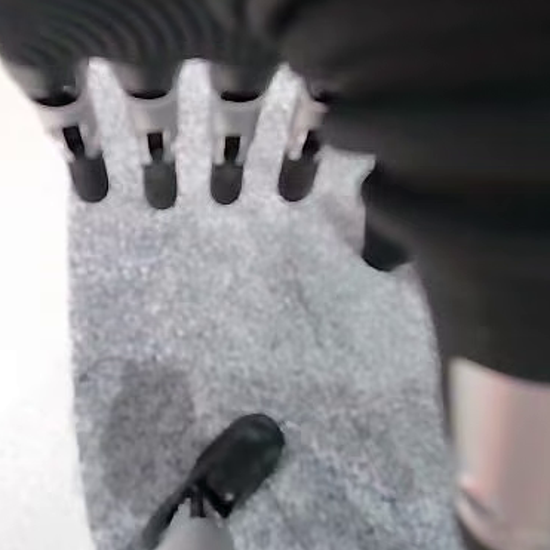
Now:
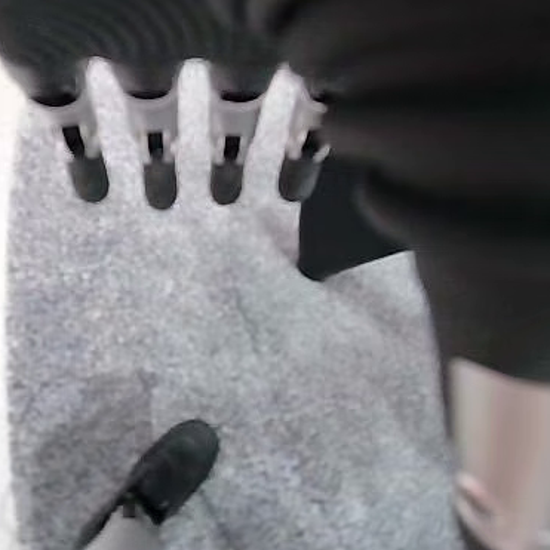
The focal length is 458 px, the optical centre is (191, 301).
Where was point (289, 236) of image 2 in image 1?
[354, 224]
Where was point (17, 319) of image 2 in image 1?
[80, 313]
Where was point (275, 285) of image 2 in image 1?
[338, 276]
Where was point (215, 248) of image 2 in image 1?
[274, 239]
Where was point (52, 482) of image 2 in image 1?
[119, 472]
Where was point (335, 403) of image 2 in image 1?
[405, 399]
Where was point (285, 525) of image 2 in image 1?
[354, 522]
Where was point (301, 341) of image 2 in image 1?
[367, 333]
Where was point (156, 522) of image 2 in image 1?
[223, 515]
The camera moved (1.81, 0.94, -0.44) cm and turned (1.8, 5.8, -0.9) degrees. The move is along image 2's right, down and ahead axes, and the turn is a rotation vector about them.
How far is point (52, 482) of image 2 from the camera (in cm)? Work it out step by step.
Same point in image 1: (119, 472)
Lens distortion: small
With the camera's turn undone = (119, 472) rotated by (-1.8, -5.8, 0.9) degrees = (66, 491)
Shift in x = 66 - 52 = 14 px
Pixels from centre = 66 - 191 = -125 px
Depth = (focal length · move right - pixels from centre · move ahead) / shift = (458 · 1.81 - (-125) · (-0.44)) / 14 = (828.98 - 55) / 14 = 773.98 / 14 = 55.3 cm
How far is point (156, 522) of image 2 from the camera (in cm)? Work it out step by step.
Same point in image 1: (223, 515)
Lens distortion: small
With the camera's turn undone = (223, 515) rotated by (-1.8, -5.8, 0.9) degrees = (173, 533)
Shift in x = 173 - 156 = 17 px
Pixels from centre = 173 - 191 = -18 px
Depth = (focal length · move right - pixels from centre · move ahead) / shift = (458 · 1.81 - (-18) · (-0.44)) / 17 = (828.98 - 7.92) / 17 = 821.06 / 17 = 48.3 cm
